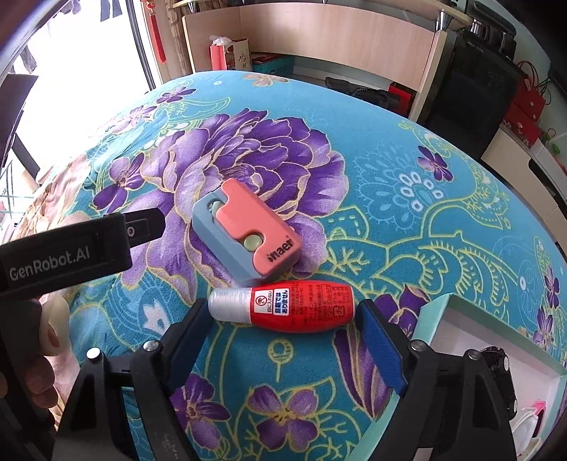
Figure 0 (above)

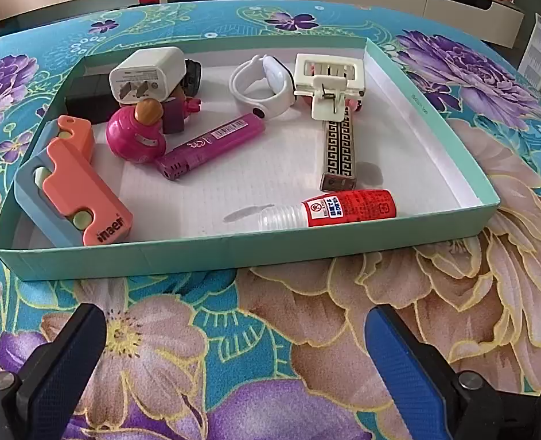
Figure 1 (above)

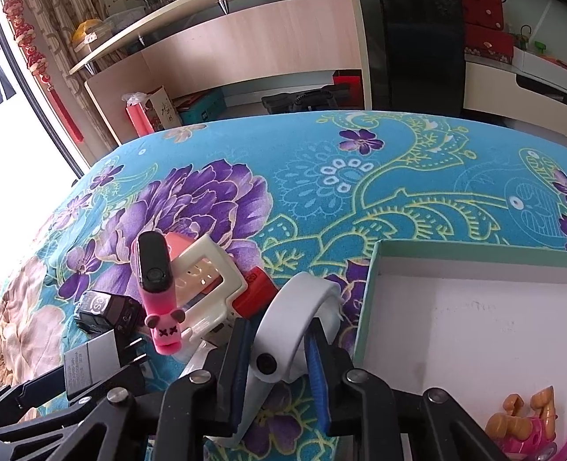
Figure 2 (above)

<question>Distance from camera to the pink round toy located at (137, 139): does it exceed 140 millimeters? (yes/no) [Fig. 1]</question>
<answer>yes</answer>
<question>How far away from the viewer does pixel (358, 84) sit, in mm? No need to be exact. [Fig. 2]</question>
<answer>1174 millimeters</answer>
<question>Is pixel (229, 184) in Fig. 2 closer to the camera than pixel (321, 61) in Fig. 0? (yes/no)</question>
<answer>yes</answer>
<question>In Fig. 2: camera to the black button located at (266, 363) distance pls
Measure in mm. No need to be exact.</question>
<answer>104 millimeters</answer>
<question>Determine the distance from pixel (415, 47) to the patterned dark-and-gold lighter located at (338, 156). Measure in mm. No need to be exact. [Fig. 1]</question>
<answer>279 millimeters</answer>
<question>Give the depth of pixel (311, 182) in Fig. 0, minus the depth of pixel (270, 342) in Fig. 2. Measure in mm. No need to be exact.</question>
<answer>55 millimeters</answer>
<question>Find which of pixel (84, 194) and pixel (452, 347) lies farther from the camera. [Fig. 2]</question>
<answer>pixel (84, 194)</answer>
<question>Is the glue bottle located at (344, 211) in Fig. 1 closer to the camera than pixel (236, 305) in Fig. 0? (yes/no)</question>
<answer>no</answer>
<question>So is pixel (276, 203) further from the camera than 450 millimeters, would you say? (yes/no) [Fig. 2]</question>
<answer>no</answer>
